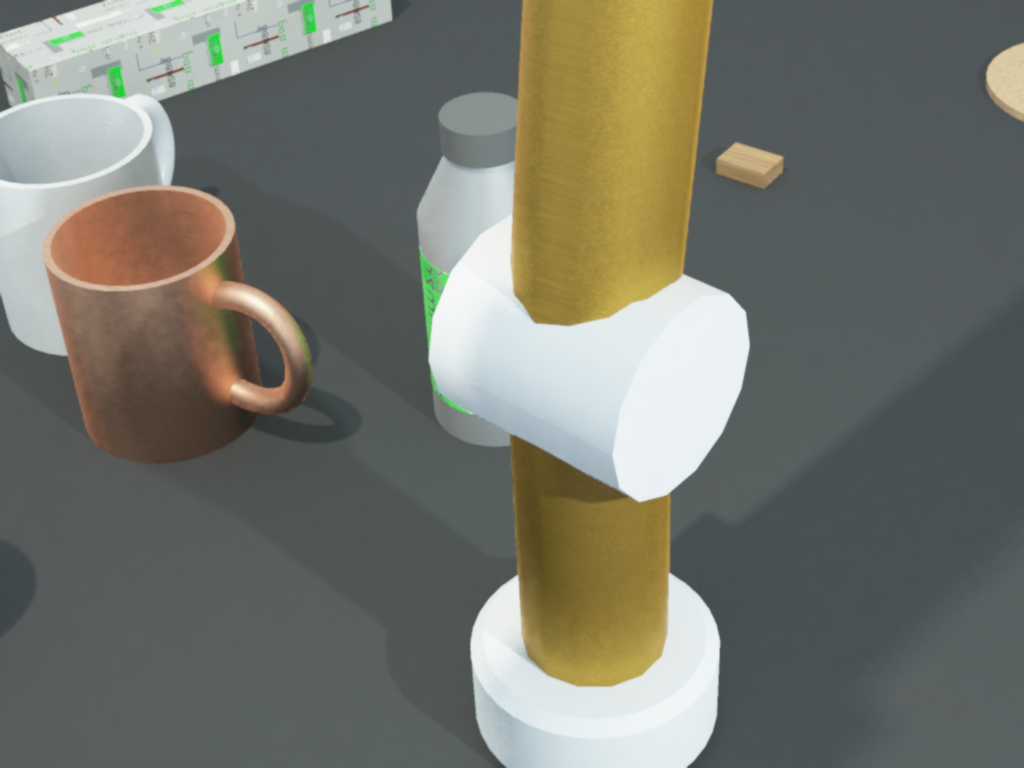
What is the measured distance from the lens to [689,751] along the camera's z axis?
0.522 meters

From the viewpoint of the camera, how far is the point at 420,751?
0.539 m

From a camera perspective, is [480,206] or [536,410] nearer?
[536,410]

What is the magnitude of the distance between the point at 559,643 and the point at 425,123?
16.00 inches

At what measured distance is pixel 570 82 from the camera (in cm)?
40.0

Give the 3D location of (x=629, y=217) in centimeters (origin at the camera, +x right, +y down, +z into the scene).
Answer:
(2.8, -4.0, 41.6)

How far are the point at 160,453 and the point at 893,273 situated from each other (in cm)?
31.4

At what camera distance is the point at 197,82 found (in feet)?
2.910

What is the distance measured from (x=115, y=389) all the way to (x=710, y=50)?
1.321 ft

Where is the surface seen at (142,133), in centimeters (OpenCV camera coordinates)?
(-15.2, -10.3, 70.9)

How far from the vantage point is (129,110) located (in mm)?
710

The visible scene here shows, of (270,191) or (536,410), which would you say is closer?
(536,410)

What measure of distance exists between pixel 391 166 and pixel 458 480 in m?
0.230

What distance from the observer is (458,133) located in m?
0.585

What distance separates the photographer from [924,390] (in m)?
0.669

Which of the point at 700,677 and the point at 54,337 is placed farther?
the point at 54,337

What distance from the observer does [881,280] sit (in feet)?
2.390
